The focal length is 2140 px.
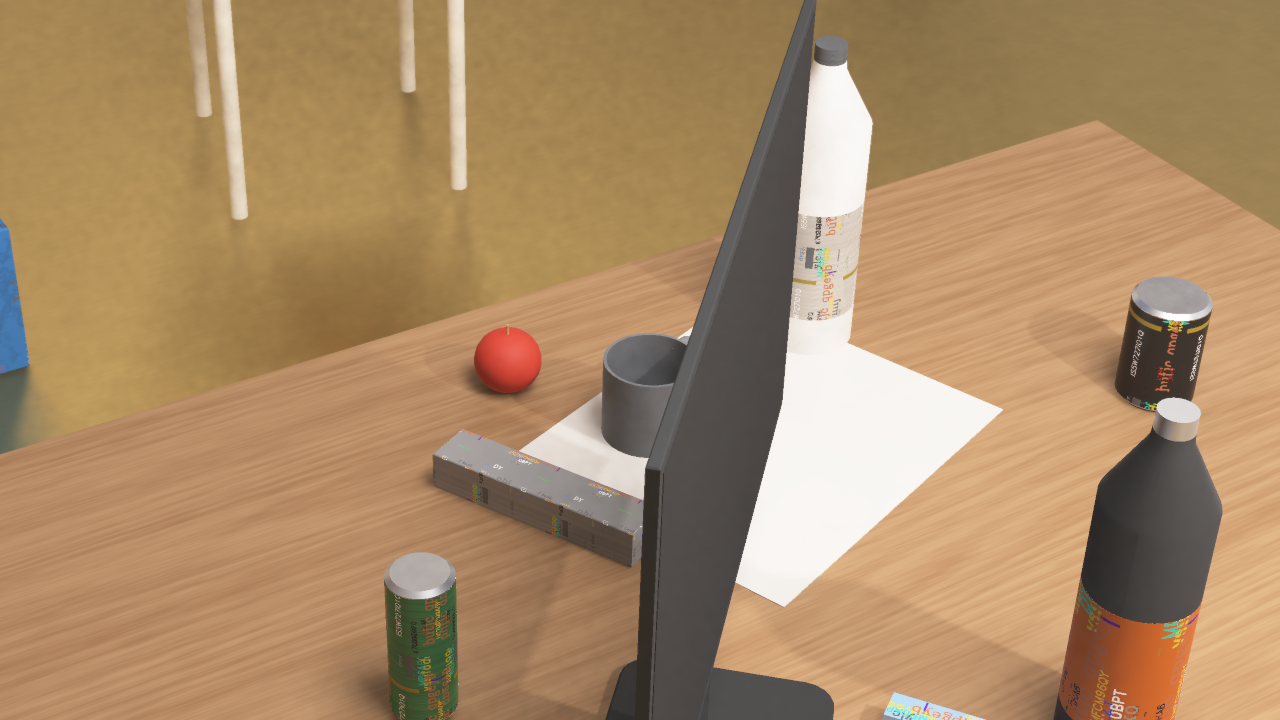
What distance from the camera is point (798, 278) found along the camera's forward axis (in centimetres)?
203.1

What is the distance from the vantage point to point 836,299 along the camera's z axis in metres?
2.048

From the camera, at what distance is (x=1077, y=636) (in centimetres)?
158.2

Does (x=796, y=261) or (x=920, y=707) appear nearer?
(x=920, y=707)

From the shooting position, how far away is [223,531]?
1828mm

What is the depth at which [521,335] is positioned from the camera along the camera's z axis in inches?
78.32

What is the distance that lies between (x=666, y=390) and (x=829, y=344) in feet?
0.810

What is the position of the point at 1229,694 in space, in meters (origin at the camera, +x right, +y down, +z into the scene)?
(0.467, 0.265, 1.699)

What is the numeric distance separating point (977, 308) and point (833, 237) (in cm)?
23.0

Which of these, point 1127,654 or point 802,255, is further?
point 802,255

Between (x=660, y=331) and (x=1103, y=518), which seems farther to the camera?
(x=660, y=331)

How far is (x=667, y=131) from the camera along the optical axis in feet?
12.820

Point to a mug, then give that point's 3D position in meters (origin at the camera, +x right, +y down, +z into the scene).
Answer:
[632,401], at (-0.007, 0.037, 1.899)

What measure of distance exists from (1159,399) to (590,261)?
1636 mm

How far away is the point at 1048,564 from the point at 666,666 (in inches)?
27.17

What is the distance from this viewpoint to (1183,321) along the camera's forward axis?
6.415 ft

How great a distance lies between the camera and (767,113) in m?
1.406

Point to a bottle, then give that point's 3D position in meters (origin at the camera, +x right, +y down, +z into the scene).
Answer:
[1142,577], at (0.354, 0.153, 1.509)

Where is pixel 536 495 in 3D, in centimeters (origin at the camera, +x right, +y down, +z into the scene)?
(-8.8, 11.5, 182.2)
